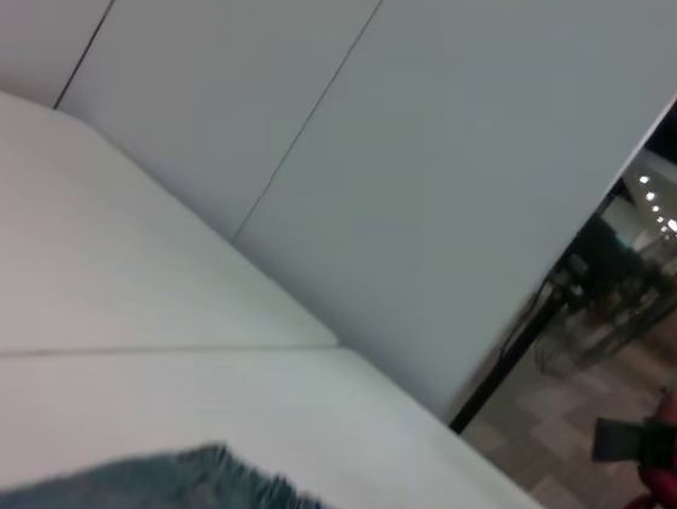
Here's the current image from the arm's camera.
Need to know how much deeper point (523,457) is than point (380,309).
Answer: 85.4 inches
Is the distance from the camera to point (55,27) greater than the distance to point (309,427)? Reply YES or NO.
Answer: YES
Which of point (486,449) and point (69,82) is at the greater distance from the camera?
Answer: point (486,449)
